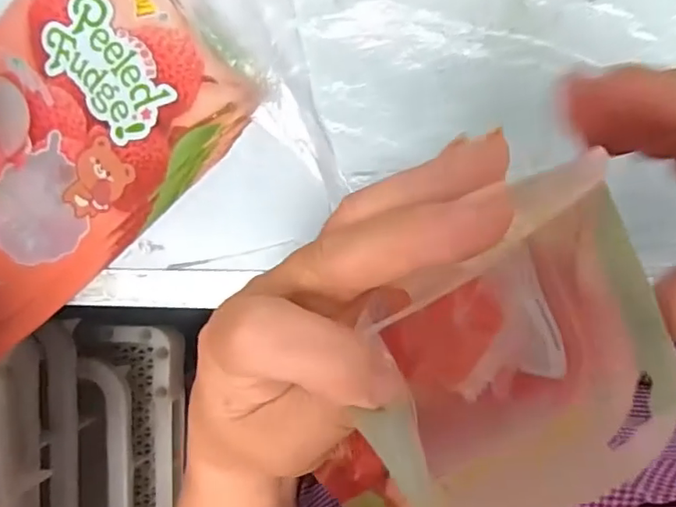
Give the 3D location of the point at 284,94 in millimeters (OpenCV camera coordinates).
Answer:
(-30, -88, 331)

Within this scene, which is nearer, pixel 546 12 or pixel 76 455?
pixel 546 12

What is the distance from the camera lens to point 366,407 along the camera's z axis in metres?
0.13

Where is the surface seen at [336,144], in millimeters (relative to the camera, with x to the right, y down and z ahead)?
(-1, -66, 359)

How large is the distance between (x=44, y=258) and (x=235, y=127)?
0.16m

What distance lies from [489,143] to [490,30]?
9.11 inches

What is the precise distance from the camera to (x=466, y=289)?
0.650 ft

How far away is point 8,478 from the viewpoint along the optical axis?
0.37 meters

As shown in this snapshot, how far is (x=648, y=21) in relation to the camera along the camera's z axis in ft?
1.09

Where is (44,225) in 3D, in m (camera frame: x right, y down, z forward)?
(-0.198, -0.016, 0.379)

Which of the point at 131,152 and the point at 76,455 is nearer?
the point at 131,152

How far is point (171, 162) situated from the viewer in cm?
36.0

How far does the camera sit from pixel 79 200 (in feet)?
1.24

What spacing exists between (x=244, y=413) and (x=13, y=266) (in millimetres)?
278

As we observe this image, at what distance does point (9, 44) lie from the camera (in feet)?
1.28

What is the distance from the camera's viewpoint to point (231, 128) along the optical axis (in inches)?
14.24

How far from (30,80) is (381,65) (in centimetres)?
23.4

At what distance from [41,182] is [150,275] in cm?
9.8

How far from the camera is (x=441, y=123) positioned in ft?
1.16

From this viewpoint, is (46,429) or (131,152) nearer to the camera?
(131,152)

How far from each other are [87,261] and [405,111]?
9.06 inches
